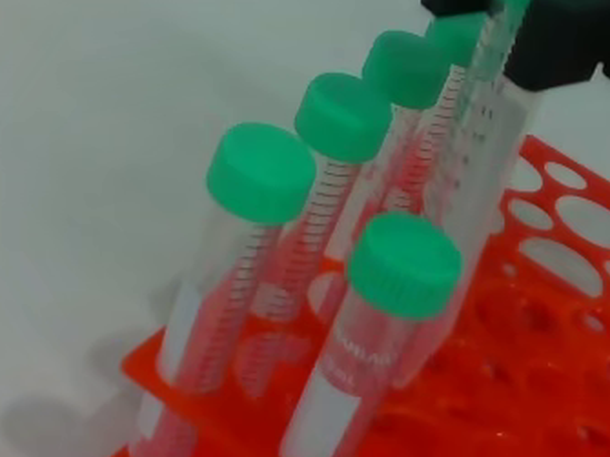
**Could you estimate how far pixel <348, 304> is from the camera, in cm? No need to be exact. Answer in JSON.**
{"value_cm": 22}

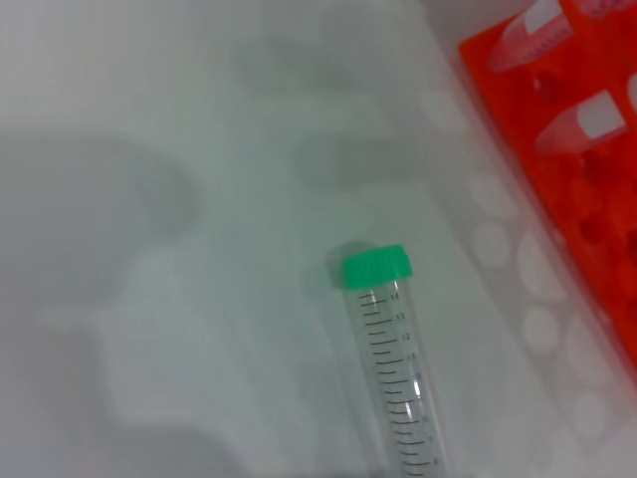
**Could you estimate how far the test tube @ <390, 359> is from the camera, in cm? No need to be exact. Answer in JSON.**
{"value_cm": 19}

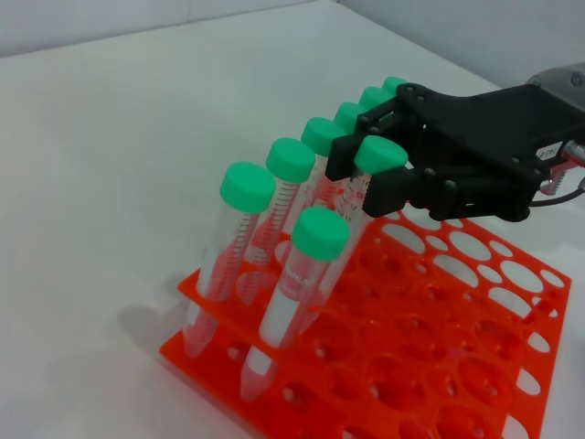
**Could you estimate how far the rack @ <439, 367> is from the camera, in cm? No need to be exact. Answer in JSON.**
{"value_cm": 28}

